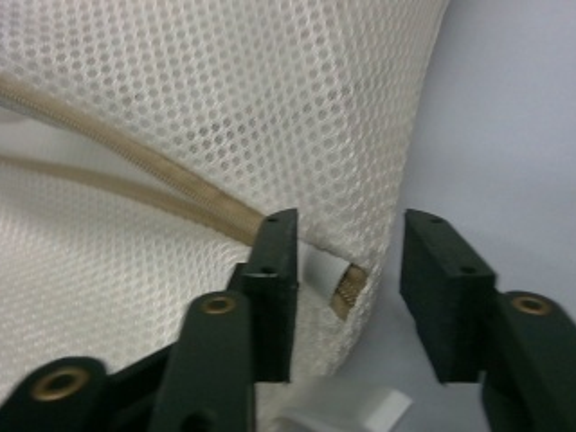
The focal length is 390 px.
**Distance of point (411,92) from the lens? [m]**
Around 0.137 m.

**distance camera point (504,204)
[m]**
It's 0.126 m away.

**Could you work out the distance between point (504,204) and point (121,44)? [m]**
They're about 0.127 m apart.

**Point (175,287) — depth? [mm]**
About 126 mm from the camera.

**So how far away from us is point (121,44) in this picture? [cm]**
Around 11.2 cm.

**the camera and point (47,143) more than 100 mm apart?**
Yes.

